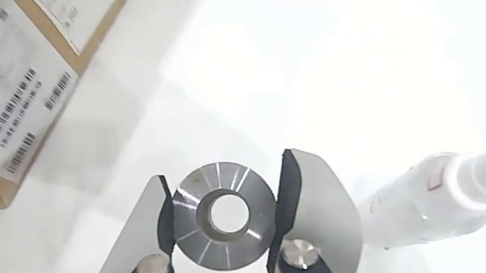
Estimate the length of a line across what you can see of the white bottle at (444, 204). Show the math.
Real size ≈ 3.8 cm
Endpoints: (435, 153), (450, 237)
Size in the image = √((450 − 435)² + (237 − 153)²) = 85 px
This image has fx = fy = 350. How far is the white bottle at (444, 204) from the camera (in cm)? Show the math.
Distance from the camera = focal length × real size / size in the image = 350 × 3.8 / 85 = 15.6 cm
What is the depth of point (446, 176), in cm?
14.2
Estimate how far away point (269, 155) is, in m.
0.263
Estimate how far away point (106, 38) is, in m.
0.300
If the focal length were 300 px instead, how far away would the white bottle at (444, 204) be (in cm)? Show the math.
Distance from the camera = focal length × real size / size in the image = 300 × 3.8 / 85 = 13.4 cm
